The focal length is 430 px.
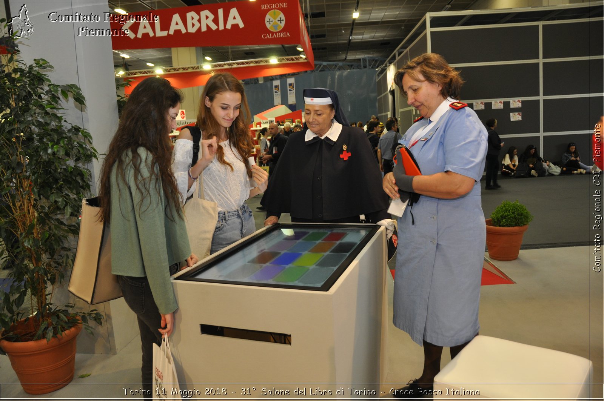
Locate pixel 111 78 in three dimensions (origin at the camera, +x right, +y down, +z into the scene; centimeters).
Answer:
(-136, -87, 310)

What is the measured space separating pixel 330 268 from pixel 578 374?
87 cm

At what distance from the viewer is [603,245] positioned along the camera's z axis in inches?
185

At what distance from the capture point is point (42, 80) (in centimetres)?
253

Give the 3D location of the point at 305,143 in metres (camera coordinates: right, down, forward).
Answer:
(0.02, -0.33, 2.48)

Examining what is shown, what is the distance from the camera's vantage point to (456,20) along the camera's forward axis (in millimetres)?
9562

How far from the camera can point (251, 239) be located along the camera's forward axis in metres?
2.01

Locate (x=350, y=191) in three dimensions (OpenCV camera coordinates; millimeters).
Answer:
(269, -48, 2408)

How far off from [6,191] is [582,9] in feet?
36.7

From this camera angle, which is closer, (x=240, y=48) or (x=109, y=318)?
(x=109, y=318)

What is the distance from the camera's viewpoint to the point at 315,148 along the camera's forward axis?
2.46m

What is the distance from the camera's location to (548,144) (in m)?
9.88

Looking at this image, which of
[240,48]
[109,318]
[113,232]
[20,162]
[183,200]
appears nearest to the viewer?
[113,232]

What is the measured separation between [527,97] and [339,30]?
981 centimetres

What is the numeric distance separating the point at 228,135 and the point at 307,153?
476 millimetres

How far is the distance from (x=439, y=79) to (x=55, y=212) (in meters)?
2.32

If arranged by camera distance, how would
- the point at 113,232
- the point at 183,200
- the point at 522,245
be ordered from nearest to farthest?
the point at 113,232, the point at 183,200, the point at 522,245

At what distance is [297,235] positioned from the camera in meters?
2.08

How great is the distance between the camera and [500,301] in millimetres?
3631

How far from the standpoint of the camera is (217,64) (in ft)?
37.4

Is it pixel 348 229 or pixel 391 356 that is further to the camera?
pixel 391 356

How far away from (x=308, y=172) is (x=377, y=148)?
26.0ft

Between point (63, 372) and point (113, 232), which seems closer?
point (113, 232)
